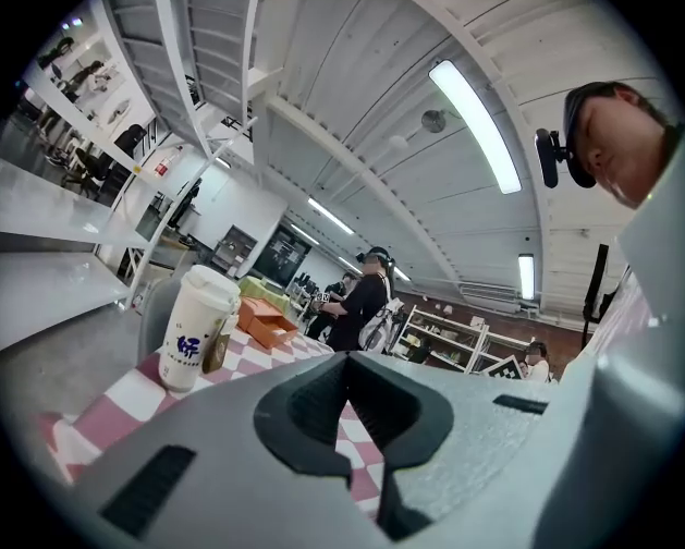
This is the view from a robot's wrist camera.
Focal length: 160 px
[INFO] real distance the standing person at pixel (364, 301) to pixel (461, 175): 1.91 meters
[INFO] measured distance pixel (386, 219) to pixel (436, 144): 1.92 meters
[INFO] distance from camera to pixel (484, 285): 3.03 meters
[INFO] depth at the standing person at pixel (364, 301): 1.07 meters
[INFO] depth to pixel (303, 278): 4.83 meters
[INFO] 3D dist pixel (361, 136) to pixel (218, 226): 4.10 meters
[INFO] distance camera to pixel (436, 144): 1.37 meters
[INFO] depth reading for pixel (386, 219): 3.26 meters
